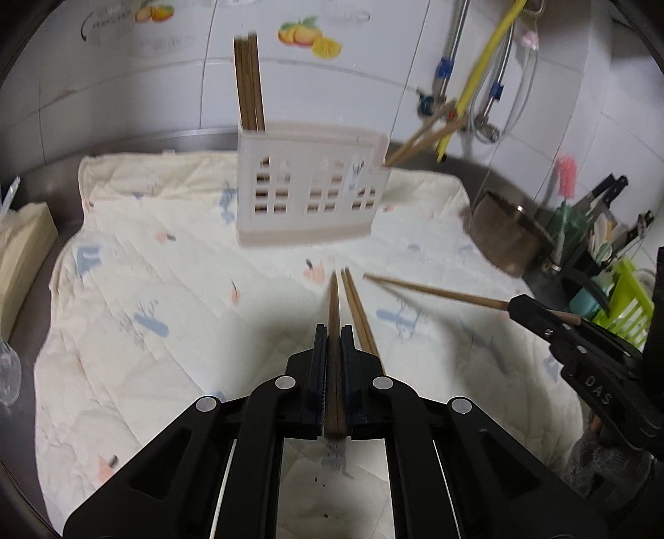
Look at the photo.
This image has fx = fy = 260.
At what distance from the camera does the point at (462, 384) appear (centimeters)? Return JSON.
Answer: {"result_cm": 21.9}
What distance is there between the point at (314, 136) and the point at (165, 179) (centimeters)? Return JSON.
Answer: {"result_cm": 23.1}
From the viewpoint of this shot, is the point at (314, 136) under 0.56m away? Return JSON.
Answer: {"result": true}
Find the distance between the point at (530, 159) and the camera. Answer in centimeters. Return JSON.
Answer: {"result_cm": 42.9}
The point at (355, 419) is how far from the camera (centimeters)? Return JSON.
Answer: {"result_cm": 6.6}
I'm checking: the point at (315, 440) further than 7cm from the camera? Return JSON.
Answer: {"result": true}
